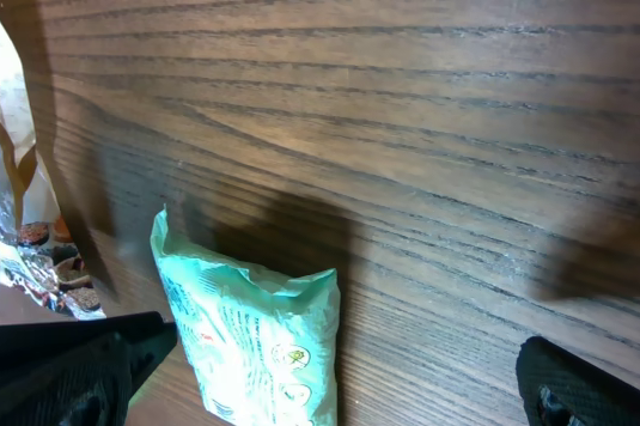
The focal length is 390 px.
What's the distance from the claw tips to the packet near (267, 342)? 4.2 centimeters.
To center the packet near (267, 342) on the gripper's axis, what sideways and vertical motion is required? Left 2.2 centimeters / down 2.2 centimeters.
